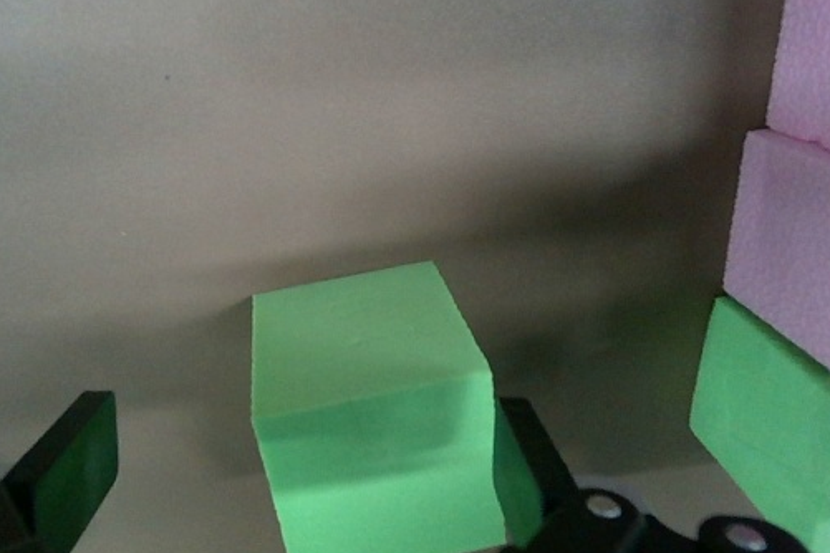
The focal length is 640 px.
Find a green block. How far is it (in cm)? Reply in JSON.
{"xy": [371, 378], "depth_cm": 15.7}
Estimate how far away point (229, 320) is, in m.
0.209
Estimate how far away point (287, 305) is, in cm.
19.6
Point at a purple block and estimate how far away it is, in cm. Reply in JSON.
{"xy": [799, 249], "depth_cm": 18.7}
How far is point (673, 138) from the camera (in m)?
0.206
